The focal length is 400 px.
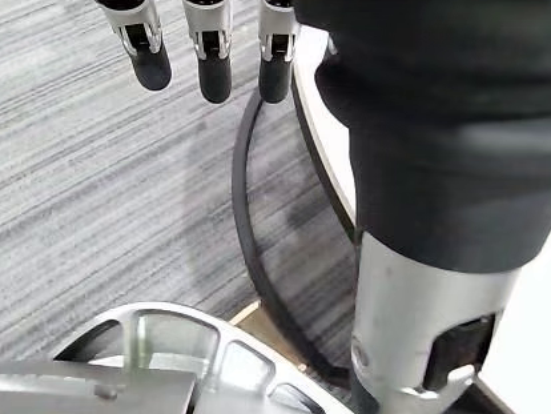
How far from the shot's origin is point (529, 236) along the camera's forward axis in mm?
62

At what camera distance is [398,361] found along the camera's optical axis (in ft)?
0.29

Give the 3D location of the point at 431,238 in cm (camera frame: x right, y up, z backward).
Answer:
(2.3, -0.5, -6.2)

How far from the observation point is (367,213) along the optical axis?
0.07 metres

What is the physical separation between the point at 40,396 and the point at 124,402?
3.2 centimetres

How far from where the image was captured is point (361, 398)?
0.11 meters

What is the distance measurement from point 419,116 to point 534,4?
0.053 feet

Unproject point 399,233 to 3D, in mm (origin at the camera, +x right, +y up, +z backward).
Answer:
(19, -4, -64)

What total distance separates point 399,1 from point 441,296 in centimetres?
4.7

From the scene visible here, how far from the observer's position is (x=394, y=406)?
3.97 inches

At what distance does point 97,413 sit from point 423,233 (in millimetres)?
140

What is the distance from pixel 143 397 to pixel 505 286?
138 millimetres

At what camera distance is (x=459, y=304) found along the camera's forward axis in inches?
2.77

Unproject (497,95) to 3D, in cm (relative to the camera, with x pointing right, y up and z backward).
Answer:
(2.8, 1.4, -5.1)

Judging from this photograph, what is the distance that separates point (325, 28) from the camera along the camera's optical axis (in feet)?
0.20

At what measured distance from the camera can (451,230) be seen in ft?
0.20

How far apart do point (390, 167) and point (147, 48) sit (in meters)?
0.12

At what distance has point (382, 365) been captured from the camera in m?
0.09
